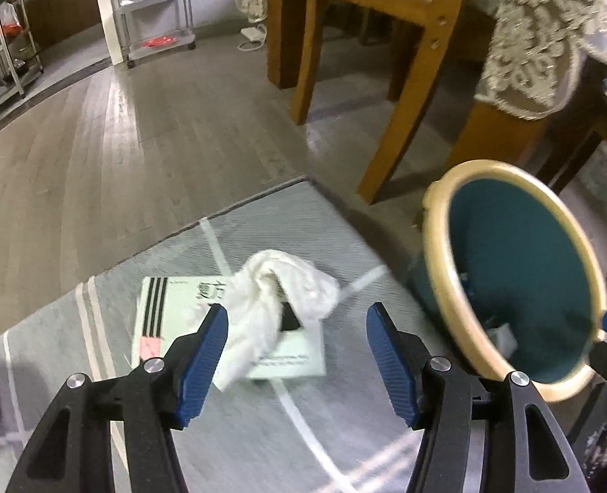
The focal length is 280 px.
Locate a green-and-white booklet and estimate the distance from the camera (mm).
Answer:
(172,308), 173 mm

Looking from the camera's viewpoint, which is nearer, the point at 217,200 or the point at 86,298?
the point at 86,298

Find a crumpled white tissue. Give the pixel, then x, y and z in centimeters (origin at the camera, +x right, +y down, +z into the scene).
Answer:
(258, 312), at (-2.6, 3.9, 16.4)

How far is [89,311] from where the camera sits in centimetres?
17.9

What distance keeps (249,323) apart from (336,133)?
24.94 inches

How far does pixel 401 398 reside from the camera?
2.86 inches

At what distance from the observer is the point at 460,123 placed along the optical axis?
2.642 ft

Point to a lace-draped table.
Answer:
[545,32]

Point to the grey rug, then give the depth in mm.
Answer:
[254, 446], 148 mm

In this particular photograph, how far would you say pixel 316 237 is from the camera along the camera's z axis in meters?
0.230

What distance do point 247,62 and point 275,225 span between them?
0.997 m

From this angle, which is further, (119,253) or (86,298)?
(119,253)

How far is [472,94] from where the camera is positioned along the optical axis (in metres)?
0.966

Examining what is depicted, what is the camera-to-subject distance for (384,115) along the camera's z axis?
76.2cm

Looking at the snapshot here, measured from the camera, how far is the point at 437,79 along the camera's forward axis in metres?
0.328

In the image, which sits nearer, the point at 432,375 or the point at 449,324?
the point at 432,375

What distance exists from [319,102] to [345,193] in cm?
37.5

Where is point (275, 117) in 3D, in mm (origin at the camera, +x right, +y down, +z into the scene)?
(-74, -347, 709)

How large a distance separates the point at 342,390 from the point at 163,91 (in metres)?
1.017

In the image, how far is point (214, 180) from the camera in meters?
0.571

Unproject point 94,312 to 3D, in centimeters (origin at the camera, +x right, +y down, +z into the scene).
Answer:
(-16.8, 5.4, 17.9)
